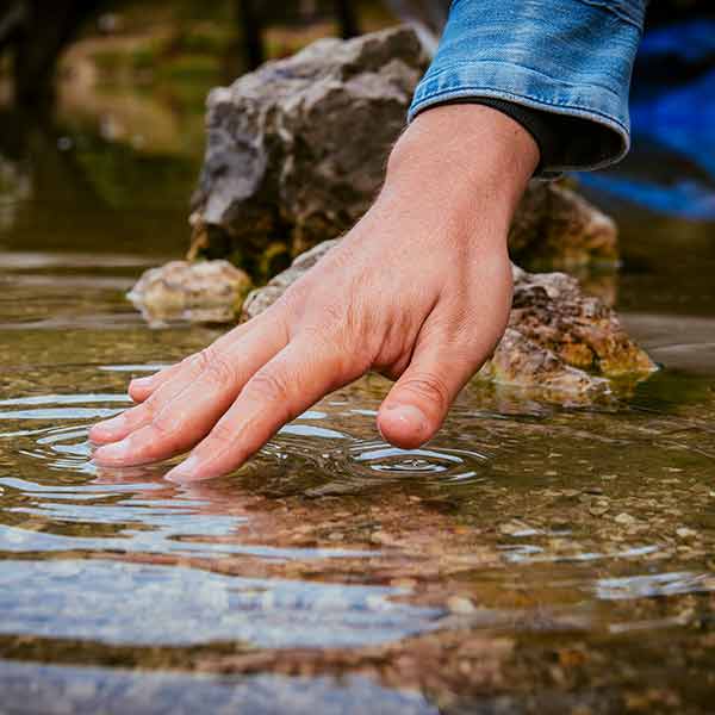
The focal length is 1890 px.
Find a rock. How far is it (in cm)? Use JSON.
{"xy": [340, 160], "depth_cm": 112.0}
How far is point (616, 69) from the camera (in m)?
0.593
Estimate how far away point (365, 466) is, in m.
0.613
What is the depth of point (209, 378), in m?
0.587
